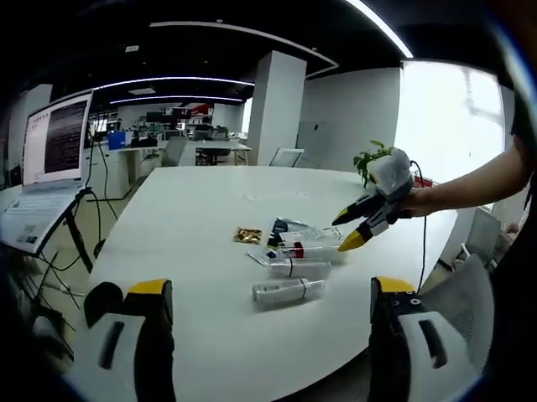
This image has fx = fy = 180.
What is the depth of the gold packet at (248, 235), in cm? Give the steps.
Physical size ~ 6.4 cm
Edges: (235, 234), (260, 237)
Size in pixels = sqrt((260 - 235)**2 + (237 - 234)**2) = 25 px
Depth = focal length * physical size / size in pixels = 180 * 6.4 / 25 = 46.1 cm
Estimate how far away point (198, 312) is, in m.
0.21
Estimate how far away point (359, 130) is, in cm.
265.2
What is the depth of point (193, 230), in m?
0.42
